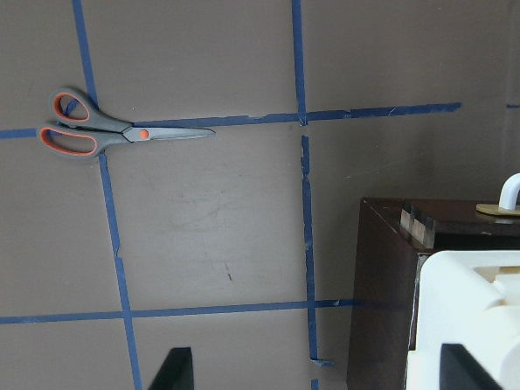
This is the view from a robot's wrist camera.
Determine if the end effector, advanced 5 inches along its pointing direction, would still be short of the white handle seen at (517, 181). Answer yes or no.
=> Yes
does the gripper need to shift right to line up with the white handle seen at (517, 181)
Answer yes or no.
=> Yes
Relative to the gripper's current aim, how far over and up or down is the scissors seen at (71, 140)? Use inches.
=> left 10.2 and up 4.2
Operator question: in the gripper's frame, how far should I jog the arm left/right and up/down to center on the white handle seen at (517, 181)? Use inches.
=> right 7.0 and up 2.5
